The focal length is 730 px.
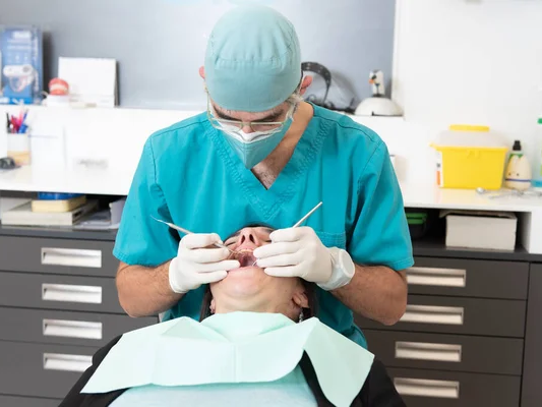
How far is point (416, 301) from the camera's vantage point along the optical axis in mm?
2171

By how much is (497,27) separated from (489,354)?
43.0 inches

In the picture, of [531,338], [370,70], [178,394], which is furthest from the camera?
[370,70]

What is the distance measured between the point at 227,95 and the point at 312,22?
140 centimetres

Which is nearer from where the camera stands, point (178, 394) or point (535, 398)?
point (178, 394)

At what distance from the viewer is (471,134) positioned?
247 cm

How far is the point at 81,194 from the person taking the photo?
236 centimetres

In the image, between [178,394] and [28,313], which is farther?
[28,313]

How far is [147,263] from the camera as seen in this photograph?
1512 mm

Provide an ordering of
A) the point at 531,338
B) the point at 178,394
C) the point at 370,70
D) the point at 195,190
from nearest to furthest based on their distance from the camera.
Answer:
the point at 178,394 → the point at 195,190 → the point at 531,338 → the point at 370,70

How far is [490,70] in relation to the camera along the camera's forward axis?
251 cm

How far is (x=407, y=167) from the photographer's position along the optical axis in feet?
8.37

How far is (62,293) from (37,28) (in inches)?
40.8

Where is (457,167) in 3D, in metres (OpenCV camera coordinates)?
(0.62, -0.12, 2.46)

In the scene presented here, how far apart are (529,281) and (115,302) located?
47.7 inches

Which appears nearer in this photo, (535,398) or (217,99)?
(217,99)

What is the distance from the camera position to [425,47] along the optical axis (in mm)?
2500

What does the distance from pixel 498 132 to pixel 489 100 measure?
0.12m

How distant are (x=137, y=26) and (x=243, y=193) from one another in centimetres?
142

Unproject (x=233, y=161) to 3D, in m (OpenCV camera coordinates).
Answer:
(-0.08, -0.08, 1.48)

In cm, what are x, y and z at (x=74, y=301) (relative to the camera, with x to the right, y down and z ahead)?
(-59, 30, 220)

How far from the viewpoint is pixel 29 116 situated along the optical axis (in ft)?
8.70

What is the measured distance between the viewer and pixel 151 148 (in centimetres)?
149
